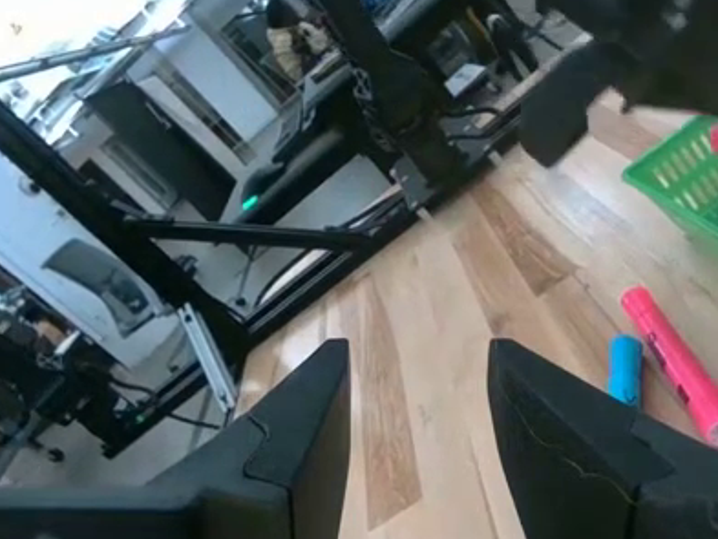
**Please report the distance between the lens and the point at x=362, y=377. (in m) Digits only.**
0.6

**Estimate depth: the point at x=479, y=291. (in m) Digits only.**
0.5

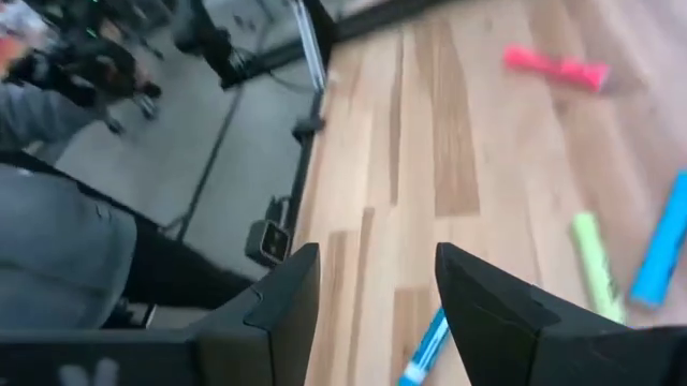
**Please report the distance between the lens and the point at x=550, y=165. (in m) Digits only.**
0.3

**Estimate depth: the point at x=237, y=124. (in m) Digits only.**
2.3

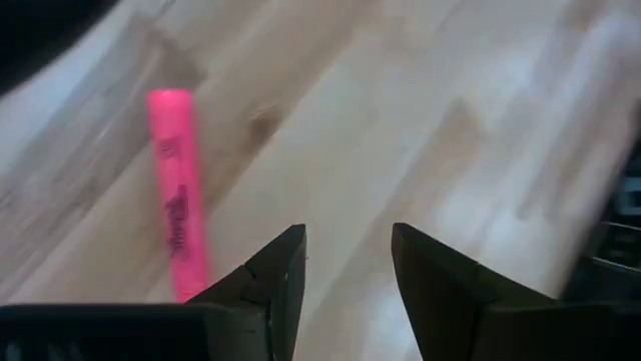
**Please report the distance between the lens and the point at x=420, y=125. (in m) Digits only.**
0.2

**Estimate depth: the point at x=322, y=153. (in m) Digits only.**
0.2

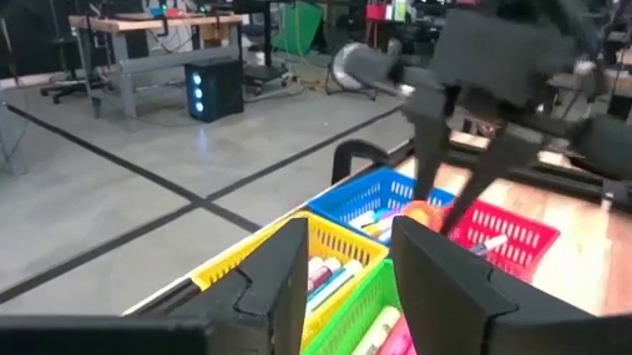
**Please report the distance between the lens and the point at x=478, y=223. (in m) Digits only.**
0.5

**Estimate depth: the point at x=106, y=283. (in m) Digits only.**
1.7

